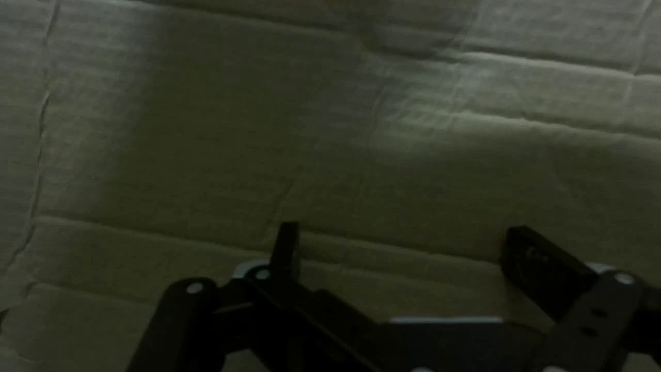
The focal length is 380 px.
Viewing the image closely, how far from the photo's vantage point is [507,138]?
0.15 metres

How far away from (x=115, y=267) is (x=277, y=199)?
0.08 meters

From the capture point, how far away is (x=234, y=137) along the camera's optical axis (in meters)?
0.16

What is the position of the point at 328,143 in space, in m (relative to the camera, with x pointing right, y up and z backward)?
(-0.002, 0.018, -0.157)

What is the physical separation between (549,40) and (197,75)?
14.1 cm

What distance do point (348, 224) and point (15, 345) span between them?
0.551ft

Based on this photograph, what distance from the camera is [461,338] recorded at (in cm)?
9.0

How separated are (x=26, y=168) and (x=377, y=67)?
0.525ft

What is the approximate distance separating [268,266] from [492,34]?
0.12 m

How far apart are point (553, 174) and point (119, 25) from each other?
188mm

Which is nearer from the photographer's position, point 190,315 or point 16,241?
point 190,315

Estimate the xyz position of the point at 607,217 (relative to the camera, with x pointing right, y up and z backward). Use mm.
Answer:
(110, -12, -152)

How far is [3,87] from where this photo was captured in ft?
0.54

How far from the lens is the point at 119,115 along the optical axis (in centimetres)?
16.3

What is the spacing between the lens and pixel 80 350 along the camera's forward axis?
17.7 centimetres

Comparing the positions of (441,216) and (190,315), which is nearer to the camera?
(190,315)

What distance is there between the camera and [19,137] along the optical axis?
0.17 metres

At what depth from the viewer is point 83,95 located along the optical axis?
163mm

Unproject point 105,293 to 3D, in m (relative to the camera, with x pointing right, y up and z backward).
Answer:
(-0.103, -0.048, -0.172)

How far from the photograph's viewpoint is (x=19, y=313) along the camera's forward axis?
0.581ft

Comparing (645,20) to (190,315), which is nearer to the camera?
(190,315)
